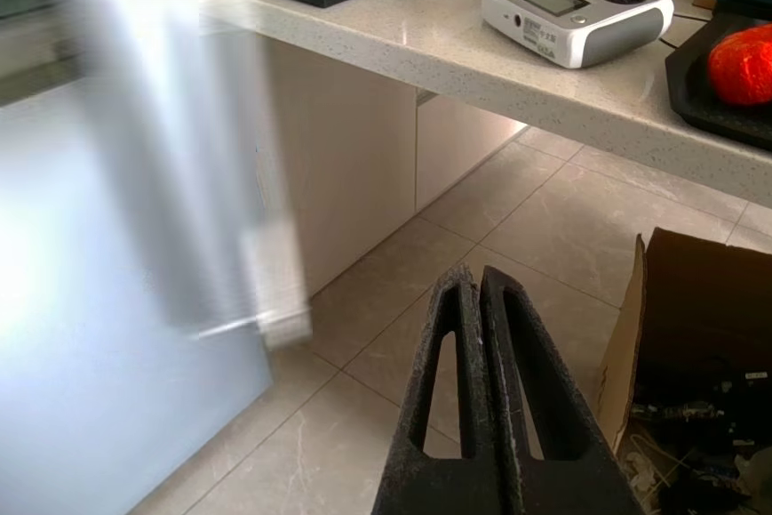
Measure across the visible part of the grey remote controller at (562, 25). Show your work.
Real size ~ 19.3 cm
Edges: (489, 25), (669, 25)
Size in the image = 669 - 489 = 180 px
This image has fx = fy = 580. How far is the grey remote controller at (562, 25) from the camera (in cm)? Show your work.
Depth = focal length * real size / size in the image = 580 * 19.3 / 180 = 62.2 cm
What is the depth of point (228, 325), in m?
1.118
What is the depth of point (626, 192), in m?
1.968
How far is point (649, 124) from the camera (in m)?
0.526
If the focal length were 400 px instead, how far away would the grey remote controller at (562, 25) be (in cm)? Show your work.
Depth = focal length * real size / size in the image = 400 * 19.3 / 180 = 42.9 cm
